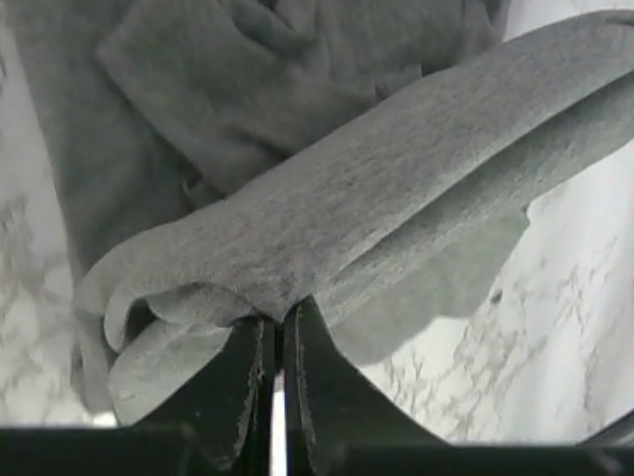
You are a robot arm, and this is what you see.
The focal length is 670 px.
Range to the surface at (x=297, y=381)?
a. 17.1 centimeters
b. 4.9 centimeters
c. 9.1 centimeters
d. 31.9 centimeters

c

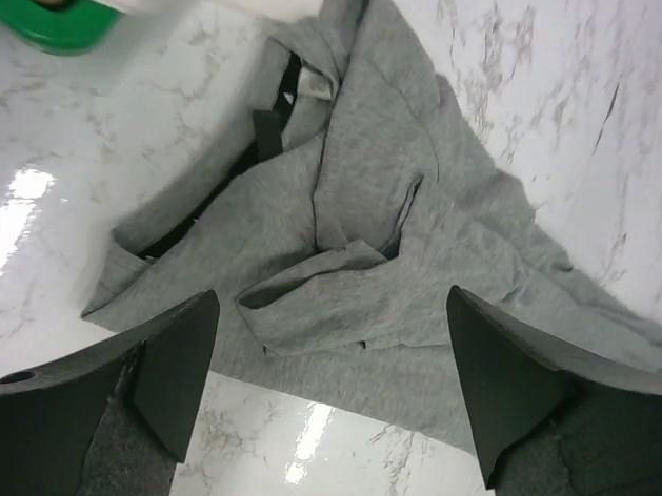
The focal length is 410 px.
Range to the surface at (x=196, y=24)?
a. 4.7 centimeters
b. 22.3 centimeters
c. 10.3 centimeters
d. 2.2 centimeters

b

